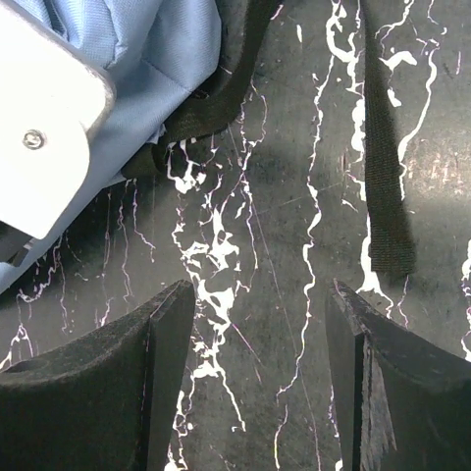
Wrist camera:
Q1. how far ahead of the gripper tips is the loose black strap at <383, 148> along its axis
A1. It's 4.3 inches.

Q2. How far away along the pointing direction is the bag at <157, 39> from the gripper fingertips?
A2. 6.0 inches forward.

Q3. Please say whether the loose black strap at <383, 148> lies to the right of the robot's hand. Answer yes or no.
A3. Yes.

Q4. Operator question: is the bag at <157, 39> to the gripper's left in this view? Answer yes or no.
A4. Yes.

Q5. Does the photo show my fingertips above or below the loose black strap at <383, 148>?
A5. In the photo, the fingertips are below the loose black strap at <383, 148>.

